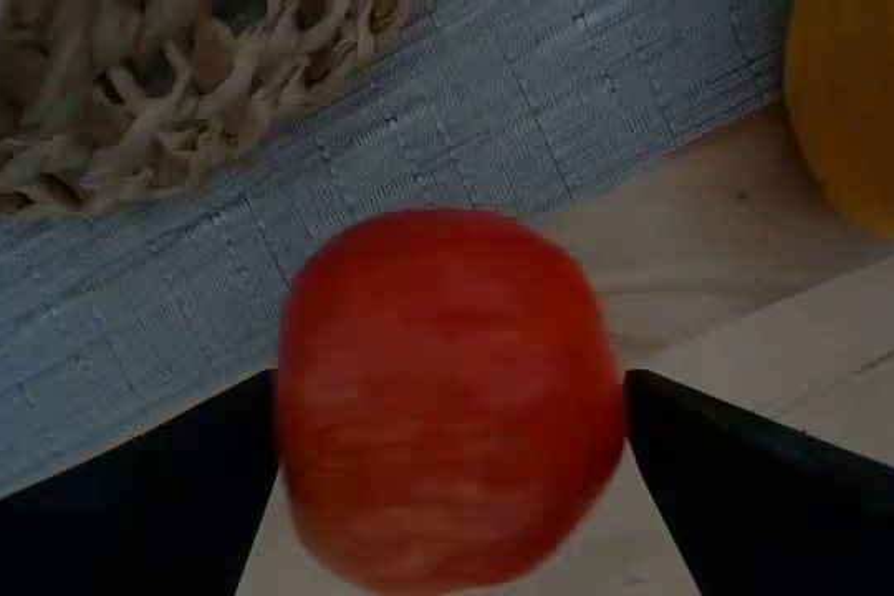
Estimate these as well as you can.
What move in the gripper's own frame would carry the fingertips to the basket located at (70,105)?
Along the gripper's own axes, the basket located at (70,105) is offset from the fingertips by 6.3 centimetres to the left, 5.6 centimetres up and 0.9 centimetres back.
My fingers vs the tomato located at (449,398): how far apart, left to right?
In the left-right direction, the tomato located at (449,398) is displaced from the claw by 0.5 centimetres to the left.
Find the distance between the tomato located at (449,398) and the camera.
In camera coordinates, the tomato located at (449,398) has a depth of 8.2 centimetres.
